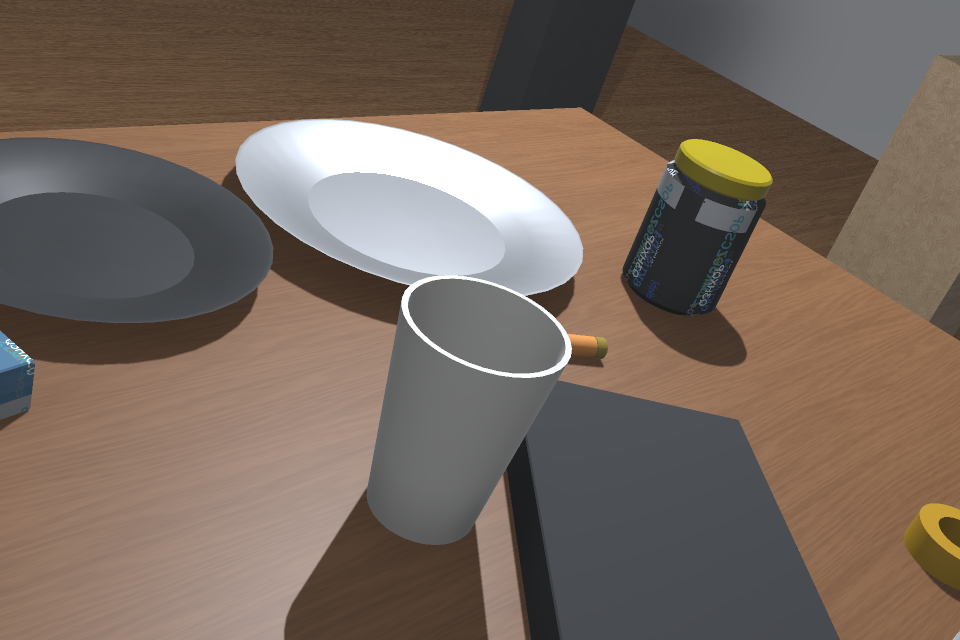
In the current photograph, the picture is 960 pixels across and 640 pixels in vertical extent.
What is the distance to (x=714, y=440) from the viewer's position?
1.973ft

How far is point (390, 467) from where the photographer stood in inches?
19.08

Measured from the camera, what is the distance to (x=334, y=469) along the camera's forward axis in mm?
526

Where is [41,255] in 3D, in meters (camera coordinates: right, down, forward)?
(-0.253, -0.037, 0.598)

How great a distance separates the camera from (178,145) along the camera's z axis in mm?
781

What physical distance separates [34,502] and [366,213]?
0.376 meters

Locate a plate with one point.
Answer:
(407, 205)

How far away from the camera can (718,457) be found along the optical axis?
58.7cm

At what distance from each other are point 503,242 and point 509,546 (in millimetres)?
333

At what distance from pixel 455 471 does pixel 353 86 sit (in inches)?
124.42

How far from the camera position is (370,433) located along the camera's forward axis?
559 mm

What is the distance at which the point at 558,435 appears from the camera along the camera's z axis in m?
0.557

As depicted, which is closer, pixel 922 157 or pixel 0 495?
pixel 0 495

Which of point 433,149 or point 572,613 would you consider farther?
point 433,149

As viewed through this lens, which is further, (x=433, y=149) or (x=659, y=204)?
(x=433, y=149)

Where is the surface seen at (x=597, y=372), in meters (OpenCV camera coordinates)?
(0.078, 0.035, 0.688)

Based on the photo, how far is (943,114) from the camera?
275.0 centimetres

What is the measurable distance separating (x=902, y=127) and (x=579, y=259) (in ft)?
7.778
